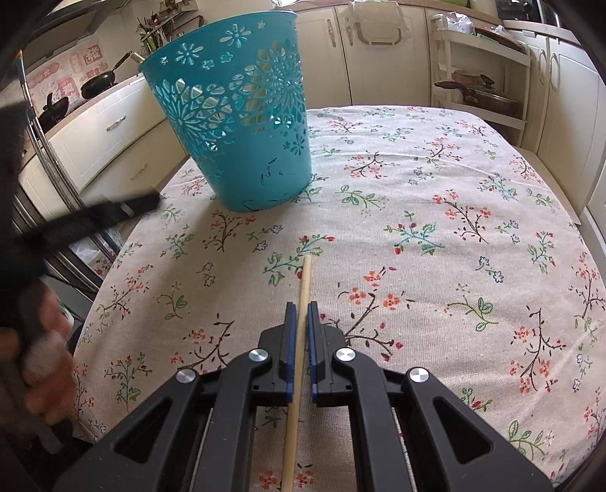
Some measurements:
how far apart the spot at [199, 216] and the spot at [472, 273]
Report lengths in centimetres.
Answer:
23.7 cm
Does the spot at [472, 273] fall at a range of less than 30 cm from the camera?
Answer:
yep
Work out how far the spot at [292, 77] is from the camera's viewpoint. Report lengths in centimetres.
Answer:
13.3 cm
